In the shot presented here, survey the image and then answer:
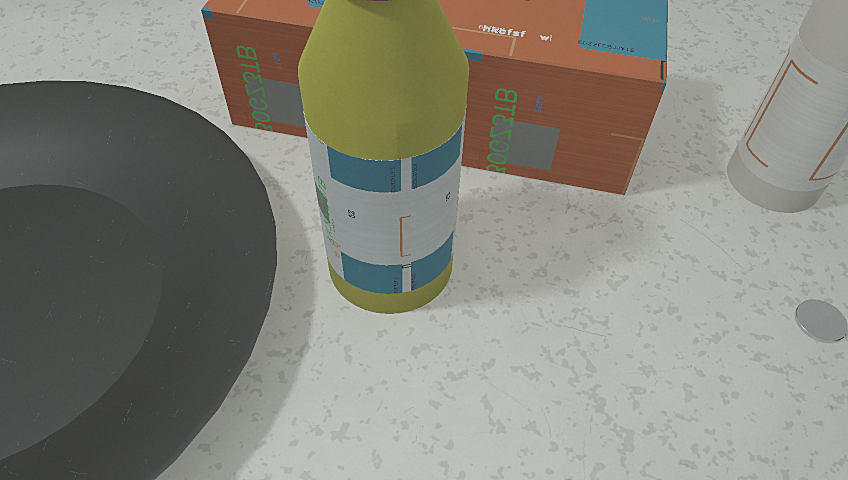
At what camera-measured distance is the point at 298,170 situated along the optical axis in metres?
0.327

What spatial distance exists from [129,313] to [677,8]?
0.358 metres

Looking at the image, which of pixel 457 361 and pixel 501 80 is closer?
pixel 457 361

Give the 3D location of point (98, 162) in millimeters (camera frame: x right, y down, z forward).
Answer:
(-153, -36, 316)

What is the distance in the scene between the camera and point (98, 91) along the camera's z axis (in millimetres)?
325

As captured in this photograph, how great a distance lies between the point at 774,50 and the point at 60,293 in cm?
39.6

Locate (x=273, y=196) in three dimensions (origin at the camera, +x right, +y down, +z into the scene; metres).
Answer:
(-0.071, -0.020, 0.316)

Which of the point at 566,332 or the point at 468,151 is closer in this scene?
the point at 566,332

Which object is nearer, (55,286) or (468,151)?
(55,286)

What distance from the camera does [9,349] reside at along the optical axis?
0.851 feet

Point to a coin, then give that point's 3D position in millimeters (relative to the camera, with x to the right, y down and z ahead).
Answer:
(821, 321), at (163, 33, 276)

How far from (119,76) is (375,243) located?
217mm

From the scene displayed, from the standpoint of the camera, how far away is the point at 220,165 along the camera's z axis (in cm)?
29.9

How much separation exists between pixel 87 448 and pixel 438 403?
0.404 feet

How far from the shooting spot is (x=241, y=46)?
0.304 meters

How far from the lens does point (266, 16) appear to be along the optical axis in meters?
0.289

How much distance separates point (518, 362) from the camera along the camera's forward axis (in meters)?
0.264

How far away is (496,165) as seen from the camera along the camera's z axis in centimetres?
32.4
